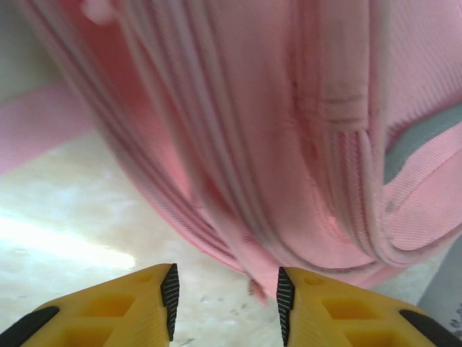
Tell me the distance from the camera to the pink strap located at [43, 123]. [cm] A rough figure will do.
13

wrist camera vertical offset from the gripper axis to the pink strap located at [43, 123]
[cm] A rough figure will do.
up: 4

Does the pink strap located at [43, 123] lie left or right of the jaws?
left

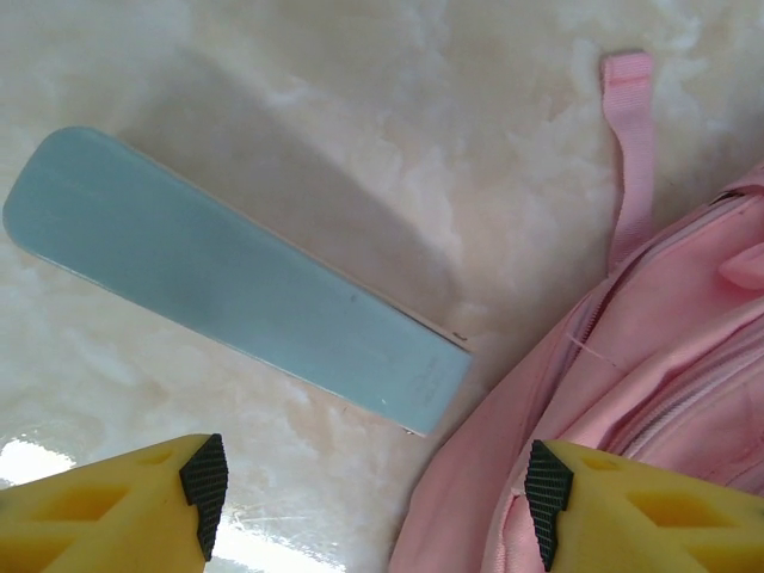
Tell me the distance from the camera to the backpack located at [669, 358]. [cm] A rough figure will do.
17

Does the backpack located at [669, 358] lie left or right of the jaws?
right

